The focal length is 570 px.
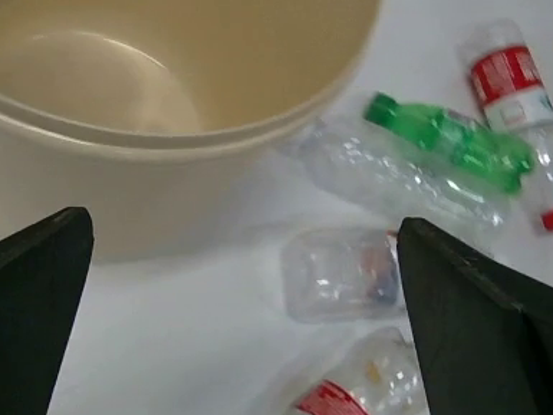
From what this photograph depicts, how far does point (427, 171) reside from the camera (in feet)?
1.70

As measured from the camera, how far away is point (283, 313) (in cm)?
44.7

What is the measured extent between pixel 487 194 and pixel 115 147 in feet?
1.38

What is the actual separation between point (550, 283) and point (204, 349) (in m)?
0.36

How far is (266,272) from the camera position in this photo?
452 millimetres

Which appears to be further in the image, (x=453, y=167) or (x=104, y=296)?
(x=453, y=167)

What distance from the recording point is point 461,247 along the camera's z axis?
0.377 feet

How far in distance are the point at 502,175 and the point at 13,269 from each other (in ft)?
1.60

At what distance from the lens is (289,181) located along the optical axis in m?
0.49

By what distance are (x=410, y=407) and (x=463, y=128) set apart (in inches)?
9.54

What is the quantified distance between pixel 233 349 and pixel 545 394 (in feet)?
1.20

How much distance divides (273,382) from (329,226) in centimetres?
13.7

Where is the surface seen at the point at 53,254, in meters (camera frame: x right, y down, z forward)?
(-0.049, 0.010, 0.125)

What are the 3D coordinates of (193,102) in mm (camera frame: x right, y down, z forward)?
(-69, -87, 461)

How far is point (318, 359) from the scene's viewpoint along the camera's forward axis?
0.45 metres

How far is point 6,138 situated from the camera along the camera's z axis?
0.603 ft

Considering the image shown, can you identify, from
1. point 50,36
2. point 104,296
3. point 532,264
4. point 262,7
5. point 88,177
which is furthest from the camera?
point 532,264

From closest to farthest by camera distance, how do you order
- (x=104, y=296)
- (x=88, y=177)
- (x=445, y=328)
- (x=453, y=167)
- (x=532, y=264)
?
(x=445, y=328), (x=88, y=177), (x=104, y=296), (x=453, y=167), (x=532, y=264)

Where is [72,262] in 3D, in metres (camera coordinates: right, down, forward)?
(-0.050, 0.013, 0.138)

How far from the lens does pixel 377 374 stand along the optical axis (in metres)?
0.42

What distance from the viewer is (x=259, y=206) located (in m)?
0.47

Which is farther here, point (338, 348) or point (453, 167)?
point (453, 167)

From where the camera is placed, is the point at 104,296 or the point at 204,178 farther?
the point at 104,296
